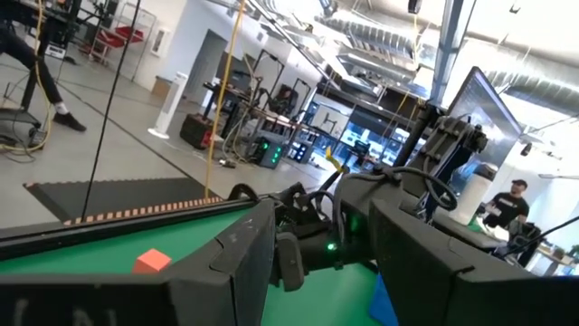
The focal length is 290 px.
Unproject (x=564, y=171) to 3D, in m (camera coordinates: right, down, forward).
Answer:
(3.713, 0.080, 3.954)

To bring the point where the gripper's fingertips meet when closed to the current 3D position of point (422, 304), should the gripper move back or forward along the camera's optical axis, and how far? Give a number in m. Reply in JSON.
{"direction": "back", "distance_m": 0.041}

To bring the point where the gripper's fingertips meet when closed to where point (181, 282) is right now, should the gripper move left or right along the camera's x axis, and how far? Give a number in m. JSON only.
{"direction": "left", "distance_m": 0.025}

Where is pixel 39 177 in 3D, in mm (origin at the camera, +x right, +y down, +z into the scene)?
(-1677, 81, 1924)

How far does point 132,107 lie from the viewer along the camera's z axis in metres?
4.702

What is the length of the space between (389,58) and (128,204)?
4311 millimetres

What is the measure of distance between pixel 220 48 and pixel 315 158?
2.665 metres

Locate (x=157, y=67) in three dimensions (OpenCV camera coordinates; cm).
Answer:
(-244.7, -179.3, 531.7)

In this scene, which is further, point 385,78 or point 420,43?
point 385,78

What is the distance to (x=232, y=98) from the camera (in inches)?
177.81

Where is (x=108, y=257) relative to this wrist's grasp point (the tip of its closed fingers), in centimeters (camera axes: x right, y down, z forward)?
(-24.0, 9.6, 25.3)

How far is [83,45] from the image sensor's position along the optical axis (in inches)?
212.90

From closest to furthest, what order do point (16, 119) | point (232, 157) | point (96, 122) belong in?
point (16, 119) → point (96, 122) → point (232, 157)

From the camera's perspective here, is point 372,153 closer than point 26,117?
No

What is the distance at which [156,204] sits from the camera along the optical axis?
228.6cm

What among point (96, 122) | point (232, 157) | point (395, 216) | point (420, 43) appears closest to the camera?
point (395, 216)

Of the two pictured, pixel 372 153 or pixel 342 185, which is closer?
pixel 342 185

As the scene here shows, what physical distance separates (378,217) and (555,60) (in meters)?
4.375

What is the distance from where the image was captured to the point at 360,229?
328mm

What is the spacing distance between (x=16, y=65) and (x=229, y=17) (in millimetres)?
3382

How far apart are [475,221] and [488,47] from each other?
10.151 feet

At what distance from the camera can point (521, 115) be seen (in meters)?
4.025

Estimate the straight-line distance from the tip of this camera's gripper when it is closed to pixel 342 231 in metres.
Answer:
0.233

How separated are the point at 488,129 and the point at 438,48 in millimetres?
2149

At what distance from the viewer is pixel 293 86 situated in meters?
5.171

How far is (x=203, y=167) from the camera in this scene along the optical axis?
11.748ft

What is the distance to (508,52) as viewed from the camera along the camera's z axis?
333.8cm
